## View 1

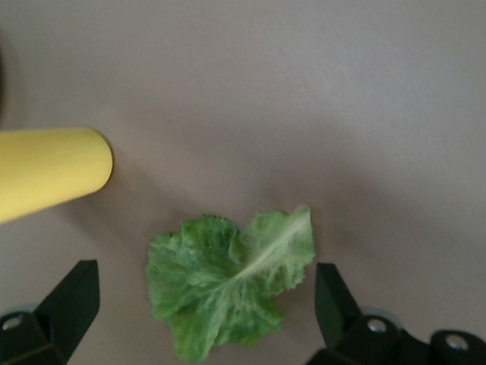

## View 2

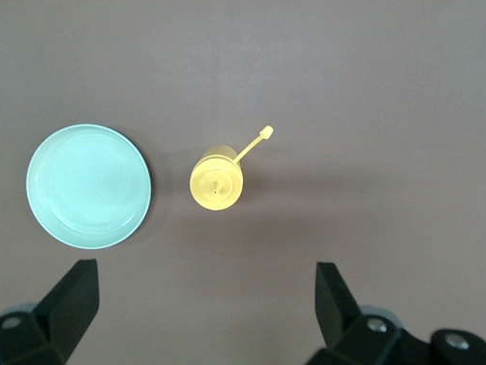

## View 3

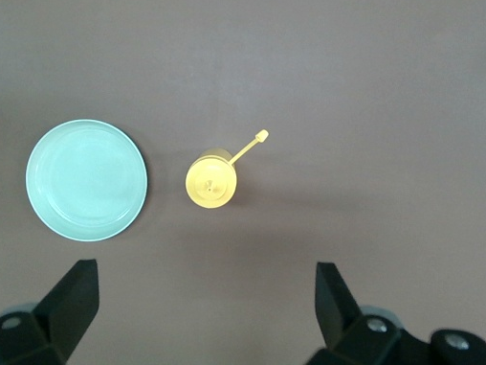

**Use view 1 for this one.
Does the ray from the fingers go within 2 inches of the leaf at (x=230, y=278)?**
no

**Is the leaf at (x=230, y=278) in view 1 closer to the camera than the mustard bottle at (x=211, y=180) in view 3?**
yes

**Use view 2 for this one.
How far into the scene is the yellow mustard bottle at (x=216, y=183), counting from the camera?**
around 16.6 inches

